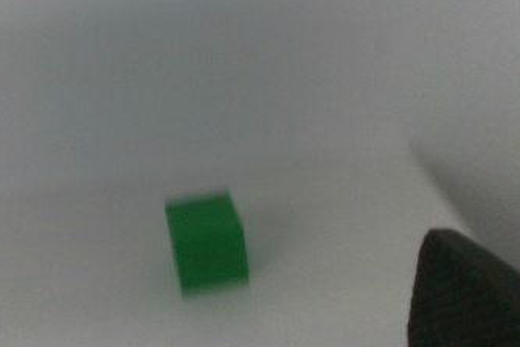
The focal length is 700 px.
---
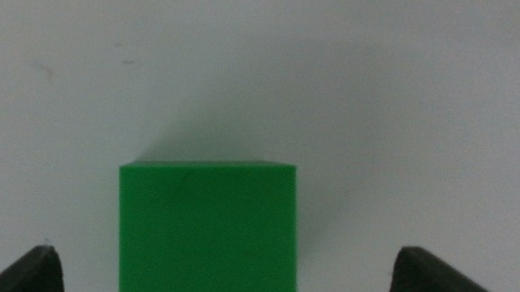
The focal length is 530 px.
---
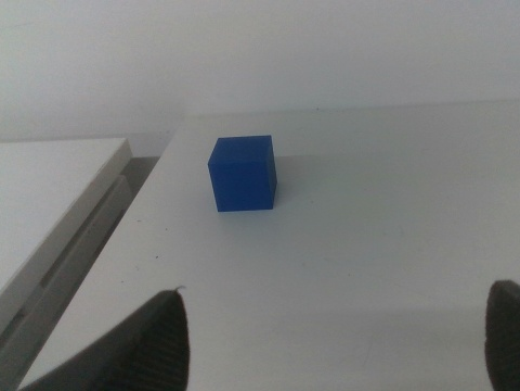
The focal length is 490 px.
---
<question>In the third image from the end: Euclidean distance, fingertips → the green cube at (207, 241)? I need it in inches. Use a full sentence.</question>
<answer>The distance from the fingertips to the green cube at (207, 241) is 14.3 inches.</answer>
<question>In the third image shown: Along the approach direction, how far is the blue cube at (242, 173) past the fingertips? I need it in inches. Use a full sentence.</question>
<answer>In the gripper's forward direction, the gap from the tips to the blue cube at (242, 173) measures 11.4 inches.</answer>
